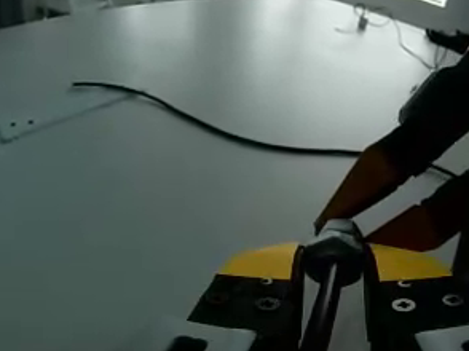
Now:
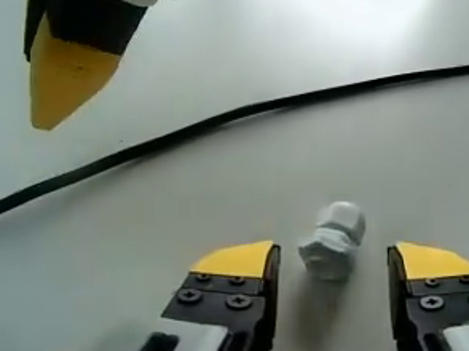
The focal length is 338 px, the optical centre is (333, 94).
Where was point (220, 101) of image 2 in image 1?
out of view
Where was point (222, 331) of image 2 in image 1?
on the gripper
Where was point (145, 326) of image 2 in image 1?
on the gripper
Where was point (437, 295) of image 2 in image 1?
on the gripper
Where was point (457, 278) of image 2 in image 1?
on the gripper
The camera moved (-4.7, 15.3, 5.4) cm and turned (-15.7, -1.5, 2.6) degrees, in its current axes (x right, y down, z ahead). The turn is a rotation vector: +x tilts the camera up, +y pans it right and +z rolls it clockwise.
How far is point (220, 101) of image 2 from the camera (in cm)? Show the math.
In image 1: out of view, so can't triangulate
Depth ≈ 19.6 cm
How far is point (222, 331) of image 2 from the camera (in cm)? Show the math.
In image 1: it moves with the camera, so can't triangulate
Depth ≈ 5.9 cm
